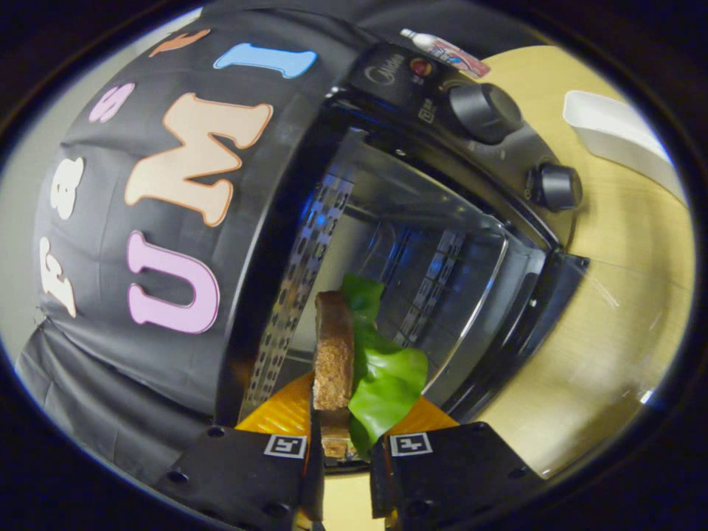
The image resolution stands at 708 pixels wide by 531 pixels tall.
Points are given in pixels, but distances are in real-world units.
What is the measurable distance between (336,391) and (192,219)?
55.5 centimetres

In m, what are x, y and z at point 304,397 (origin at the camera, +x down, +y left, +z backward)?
(0.070, 0.022, -0.095)

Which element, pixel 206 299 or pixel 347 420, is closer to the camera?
pixel 347 420

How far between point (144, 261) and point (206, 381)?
461 millimetres

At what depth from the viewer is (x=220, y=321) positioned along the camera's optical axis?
54.7 centimetres

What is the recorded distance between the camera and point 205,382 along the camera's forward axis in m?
0.575

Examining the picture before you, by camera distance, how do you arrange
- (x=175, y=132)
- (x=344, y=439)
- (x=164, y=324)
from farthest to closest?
(x=164, y=324), (x=175, y=132), (x=344, y=439)

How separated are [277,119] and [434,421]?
0.648 metres

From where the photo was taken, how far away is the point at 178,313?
51.2 cm

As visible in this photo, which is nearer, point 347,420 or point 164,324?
point 347,420

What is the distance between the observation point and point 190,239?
1.547ft

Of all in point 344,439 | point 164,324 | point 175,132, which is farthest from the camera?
point 164,324

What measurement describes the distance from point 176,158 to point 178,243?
0.242 meters

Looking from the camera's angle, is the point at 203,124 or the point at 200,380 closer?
the point at 203,124

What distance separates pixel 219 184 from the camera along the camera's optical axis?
1.502 ft

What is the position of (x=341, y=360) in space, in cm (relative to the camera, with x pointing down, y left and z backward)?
(4.3, 0.5, -9.0)

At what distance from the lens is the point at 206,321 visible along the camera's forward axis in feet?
1.756

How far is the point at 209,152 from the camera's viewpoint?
1.403ft

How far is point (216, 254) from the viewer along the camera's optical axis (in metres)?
0.500

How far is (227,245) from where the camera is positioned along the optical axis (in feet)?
1.651

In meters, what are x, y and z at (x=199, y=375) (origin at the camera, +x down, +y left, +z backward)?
(0.391, 0.482, -0.565)

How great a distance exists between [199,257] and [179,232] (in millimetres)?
88

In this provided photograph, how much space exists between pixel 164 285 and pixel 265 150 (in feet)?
1.516
